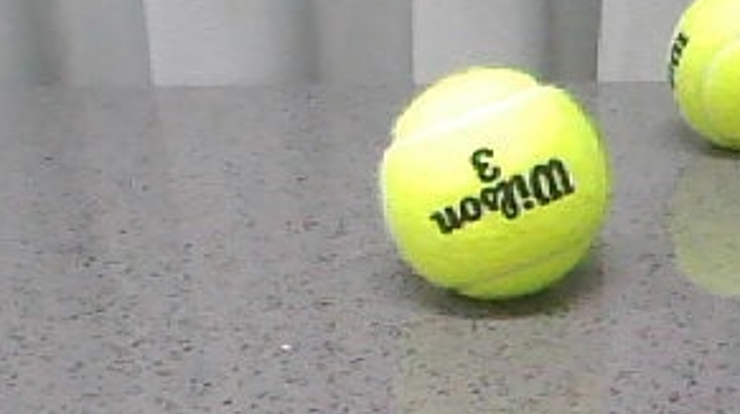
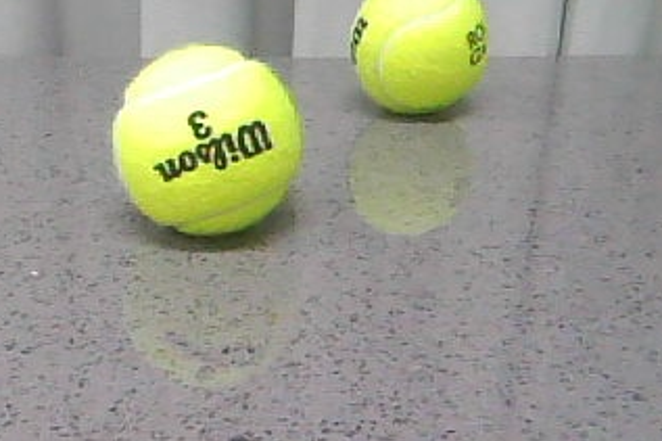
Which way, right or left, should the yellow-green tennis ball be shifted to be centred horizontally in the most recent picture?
right
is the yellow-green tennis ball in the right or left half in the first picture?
right
